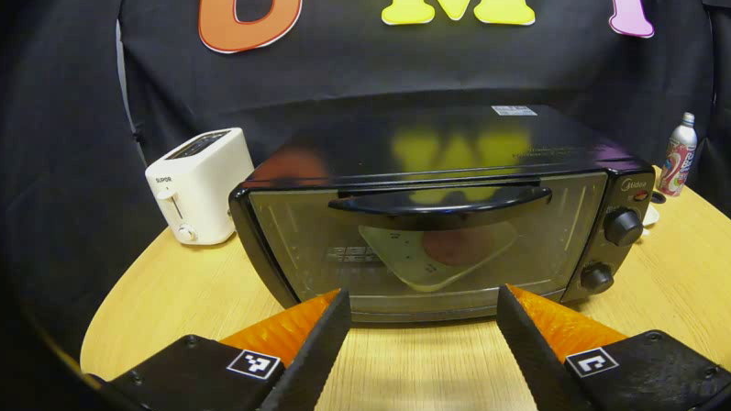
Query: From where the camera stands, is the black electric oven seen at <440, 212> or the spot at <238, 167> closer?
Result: Should be the black electric oven seen at <440, 212>.
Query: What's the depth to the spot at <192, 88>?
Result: It's about 20.4 inches away.
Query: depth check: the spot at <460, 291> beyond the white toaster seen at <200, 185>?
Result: no
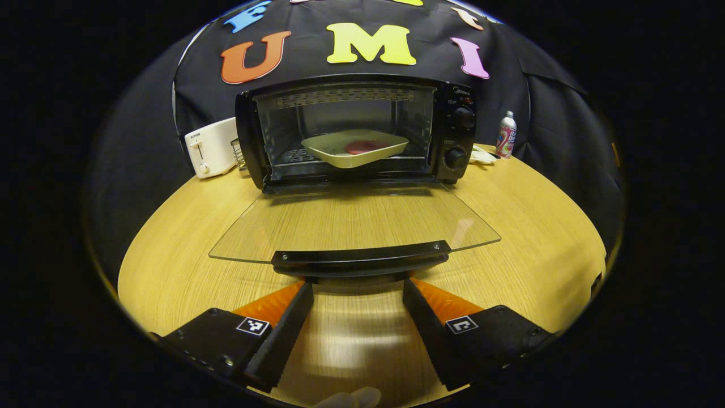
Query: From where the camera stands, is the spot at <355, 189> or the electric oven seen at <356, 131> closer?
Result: Should be the spot at <355, 189>.
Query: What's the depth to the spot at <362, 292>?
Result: It's about 5.4 inches away.
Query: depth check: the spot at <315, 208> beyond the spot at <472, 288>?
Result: yes
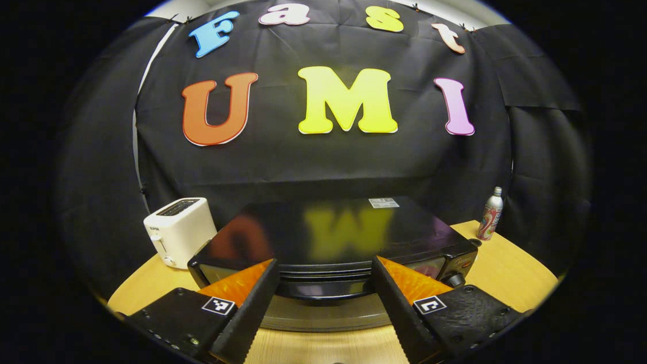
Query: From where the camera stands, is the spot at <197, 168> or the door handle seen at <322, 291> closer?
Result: Should be the door handle seen at <322, 291>.
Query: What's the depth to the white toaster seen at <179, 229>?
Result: It's about 11.1 inches away.
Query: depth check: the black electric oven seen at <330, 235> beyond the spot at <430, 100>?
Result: no
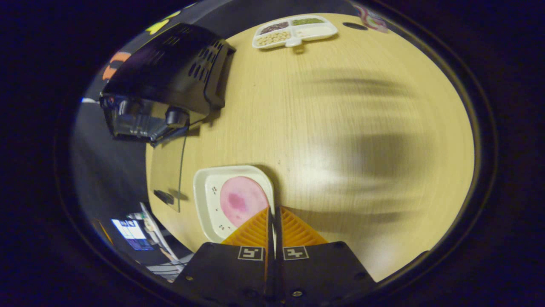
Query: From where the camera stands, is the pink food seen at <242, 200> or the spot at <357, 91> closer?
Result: Should be the spot at <357, 91>.
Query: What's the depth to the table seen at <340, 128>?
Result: It's about 4.9 inches away.
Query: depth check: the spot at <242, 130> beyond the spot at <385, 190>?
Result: yes
